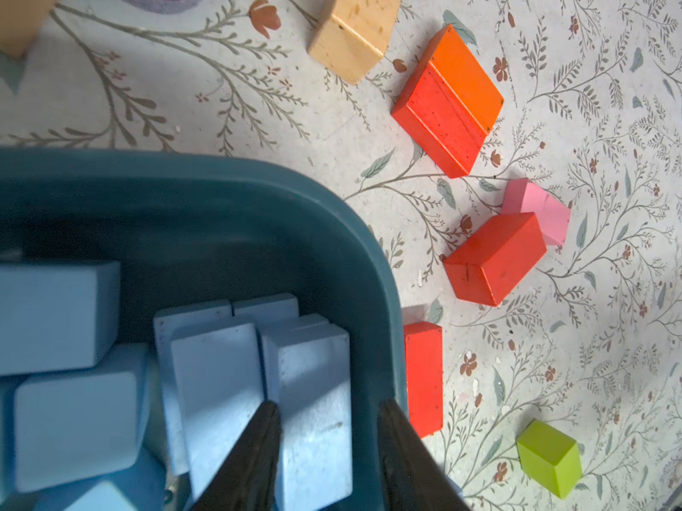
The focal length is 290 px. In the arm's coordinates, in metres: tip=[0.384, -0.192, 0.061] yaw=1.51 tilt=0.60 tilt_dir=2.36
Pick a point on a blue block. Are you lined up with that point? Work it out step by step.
Blue block: pixel (313, 399)
Where the gripper would land if lowered vertically: (329, 405)
Offset right in the picture ≈ -0.005 m
Offset up in the picture ≈ 0.004 m
Picture right, in the arm's axes = (cos(yaw), sin(yaw)) = (cos(1.51), sin(1.51)) = (0.061, 0.998)
Picture up, in the arm's axes = (-sin(yaw), cos(yaw)) = (-0.998, 0.061)
Move = offset right * picture right + offset up * picture up = -0.005 * (0.061, 0.998) + 0.004 * (-0.998, 0.061) = (-0.004, -0.005) m
Target = tip + move = (0.384, -0.192) + (-0.004, -0.005) = (0.380, -0.197) m
Distance to move = sqrt((-0.004)^2 + (-0.005)^2) = 0.006 m
Lined up (within 0.02 m)? 0.006 < 0.02, so yes
